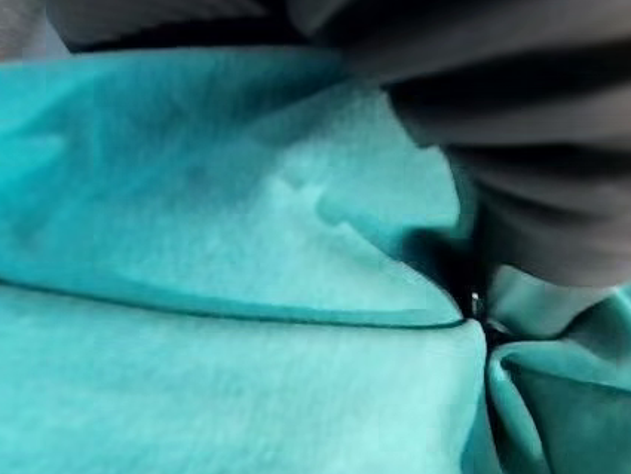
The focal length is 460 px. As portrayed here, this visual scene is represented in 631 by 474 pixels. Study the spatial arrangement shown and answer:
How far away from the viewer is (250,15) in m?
0.089

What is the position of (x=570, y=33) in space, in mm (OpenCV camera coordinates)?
(32, -25, 61)

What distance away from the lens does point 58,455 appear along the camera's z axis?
71 mm

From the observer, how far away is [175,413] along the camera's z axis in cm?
7.0

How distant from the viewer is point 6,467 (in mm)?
73

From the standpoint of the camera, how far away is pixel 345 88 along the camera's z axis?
0.288ft

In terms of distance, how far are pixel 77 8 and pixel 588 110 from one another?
0.091 m

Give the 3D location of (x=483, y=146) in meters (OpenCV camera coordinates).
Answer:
(0.028, -0.015, 0.079)

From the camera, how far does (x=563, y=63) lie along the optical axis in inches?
2.62

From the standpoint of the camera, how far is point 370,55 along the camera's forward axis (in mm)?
74

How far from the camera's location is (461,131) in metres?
0.076

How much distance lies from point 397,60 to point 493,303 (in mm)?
48

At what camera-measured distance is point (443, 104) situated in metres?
0.076

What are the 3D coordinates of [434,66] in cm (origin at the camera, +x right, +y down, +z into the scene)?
(1.7, -2.5, 7.1)
